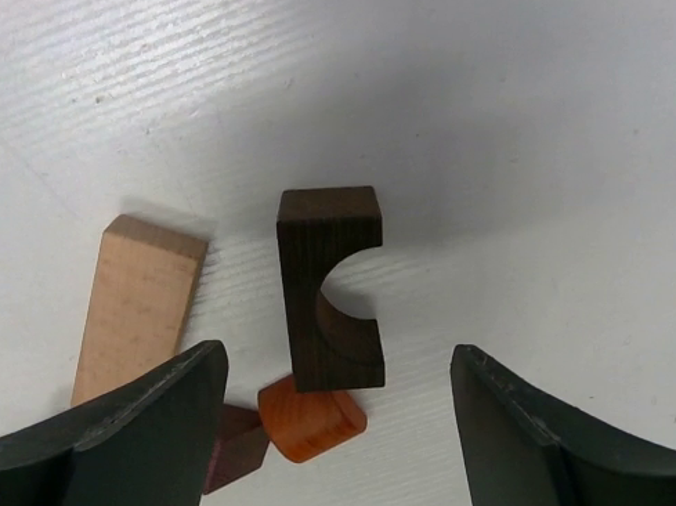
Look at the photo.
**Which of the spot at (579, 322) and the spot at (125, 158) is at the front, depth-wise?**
The spot at (125, 158).

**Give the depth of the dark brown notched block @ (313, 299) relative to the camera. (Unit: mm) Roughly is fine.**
161 millimetres.

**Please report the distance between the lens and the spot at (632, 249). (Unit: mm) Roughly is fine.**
189 millimetres.

